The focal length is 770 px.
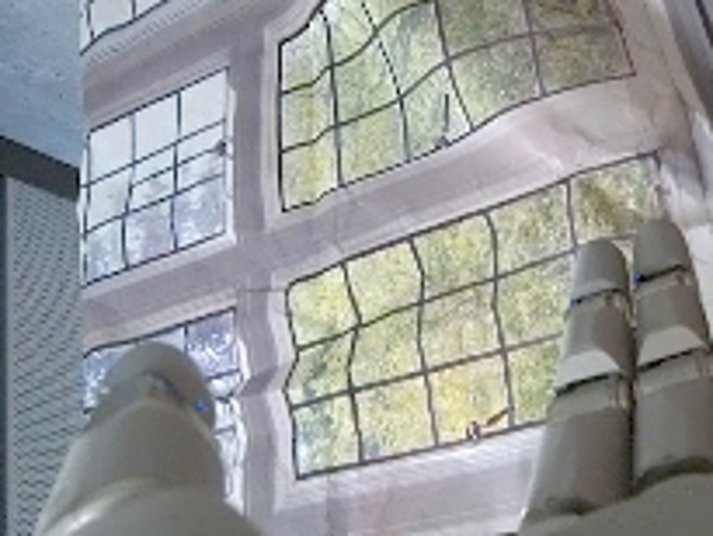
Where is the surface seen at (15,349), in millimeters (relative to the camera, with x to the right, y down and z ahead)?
(-616, 149, 1691)

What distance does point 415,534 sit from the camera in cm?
57.7

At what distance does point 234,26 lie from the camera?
2.756 ft

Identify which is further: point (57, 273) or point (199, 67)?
point (57, 273)

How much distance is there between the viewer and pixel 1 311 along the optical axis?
5.569 feet

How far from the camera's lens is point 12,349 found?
168.6 centimetres

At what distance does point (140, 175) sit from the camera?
0.866m

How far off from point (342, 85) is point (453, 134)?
141 mm

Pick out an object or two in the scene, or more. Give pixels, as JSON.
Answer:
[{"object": "leaded windows", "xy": [398, 67]}]

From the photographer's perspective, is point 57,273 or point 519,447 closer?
point 519,447

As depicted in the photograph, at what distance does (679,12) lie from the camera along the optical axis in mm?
565

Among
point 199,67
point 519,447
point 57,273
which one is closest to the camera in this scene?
point 519,447

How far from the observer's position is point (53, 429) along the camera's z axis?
66.88 inches

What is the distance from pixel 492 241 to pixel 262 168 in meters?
0.262

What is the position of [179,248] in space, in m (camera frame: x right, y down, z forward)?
(-0.156, -0.015, 0.806)

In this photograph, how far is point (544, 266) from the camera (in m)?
0.547

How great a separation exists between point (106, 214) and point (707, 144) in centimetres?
61.4

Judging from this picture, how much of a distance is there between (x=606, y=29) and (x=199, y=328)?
44.9cm
